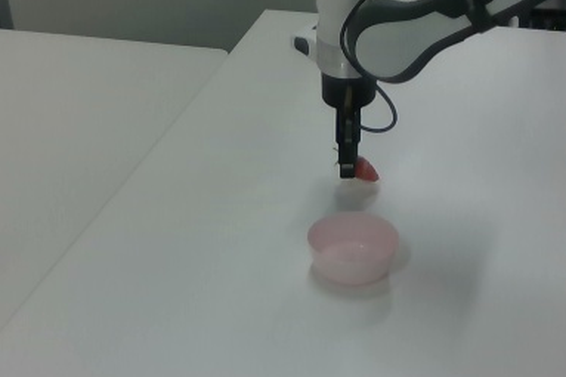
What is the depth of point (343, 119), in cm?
122.4
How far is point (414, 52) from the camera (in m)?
1.007
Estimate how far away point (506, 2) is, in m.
0.940
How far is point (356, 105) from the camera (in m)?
1.209
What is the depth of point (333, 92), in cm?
120.4
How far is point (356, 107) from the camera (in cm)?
121.1
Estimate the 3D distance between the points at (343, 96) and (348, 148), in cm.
7.1
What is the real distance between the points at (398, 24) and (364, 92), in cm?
20.6
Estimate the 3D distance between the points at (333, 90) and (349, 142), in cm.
7.3
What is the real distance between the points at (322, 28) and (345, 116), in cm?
12.9
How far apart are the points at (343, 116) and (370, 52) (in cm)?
20.3
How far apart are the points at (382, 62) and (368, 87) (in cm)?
17.5
